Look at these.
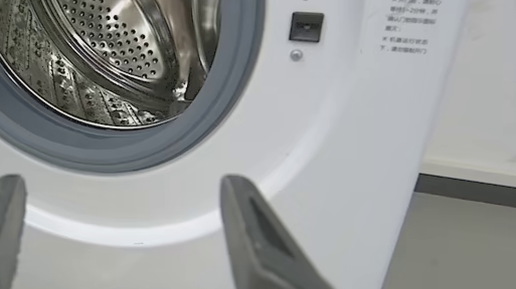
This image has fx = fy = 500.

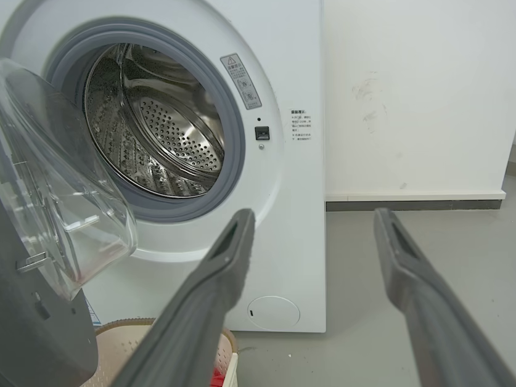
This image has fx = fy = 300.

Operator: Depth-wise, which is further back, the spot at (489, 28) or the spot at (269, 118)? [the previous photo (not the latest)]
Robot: the spot at (489, 28)
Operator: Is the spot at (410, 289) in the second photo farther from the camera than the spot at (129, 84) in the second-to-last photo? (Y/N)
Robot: N
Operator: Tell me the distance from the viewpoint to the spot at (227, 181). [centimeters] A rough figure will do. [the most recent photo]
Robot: 55 cm
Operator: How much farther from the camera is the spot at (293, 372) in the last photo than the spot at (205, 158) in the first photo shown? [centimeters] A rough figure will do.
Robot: 16 cm
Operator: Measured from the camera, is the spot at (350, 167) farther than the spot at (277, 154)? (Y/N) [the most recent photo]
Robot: Y
